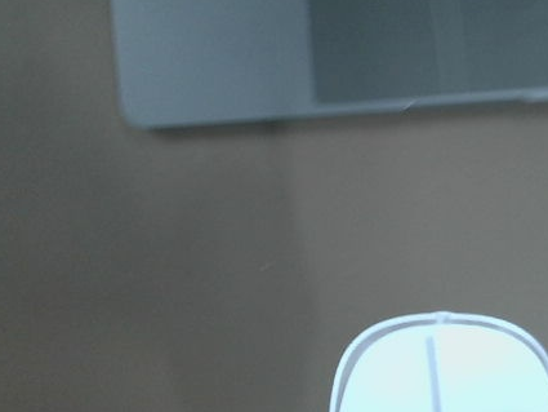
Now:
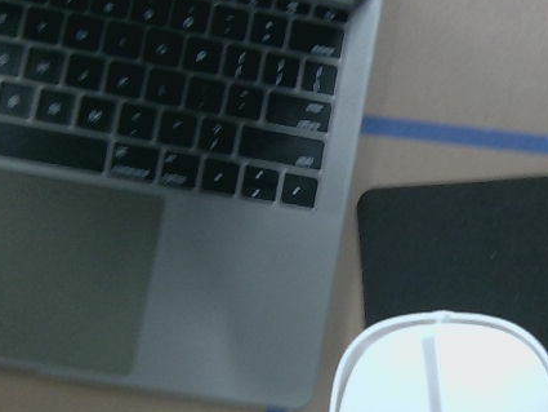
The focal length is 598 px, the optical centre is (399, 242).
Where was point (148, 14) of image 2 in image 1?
out of view
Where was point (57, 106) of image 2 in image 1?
out of view
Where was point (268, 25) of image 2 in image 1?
out of view
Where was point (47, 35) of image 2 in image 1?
out of view
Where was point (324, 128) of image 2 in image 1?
out of view
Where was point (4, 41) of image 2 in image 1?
out of view
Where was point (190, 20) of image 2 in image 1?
out of view
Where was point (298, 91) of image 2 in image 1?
out of view
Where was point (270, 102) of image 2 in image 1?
out of view
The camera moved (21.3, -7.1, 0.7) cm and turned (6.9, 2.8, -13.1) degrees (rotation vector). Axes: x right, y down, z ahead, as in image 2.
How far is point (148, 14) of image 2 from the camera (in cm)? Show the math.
In image 1: out of view, so can't triangulate
Estimated depth ≈ 28.8 cm
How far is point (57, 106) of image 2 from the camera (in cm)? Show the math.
In image 1: out of view, so can't triangulate
Estimated depth ≈ 28.2 cm
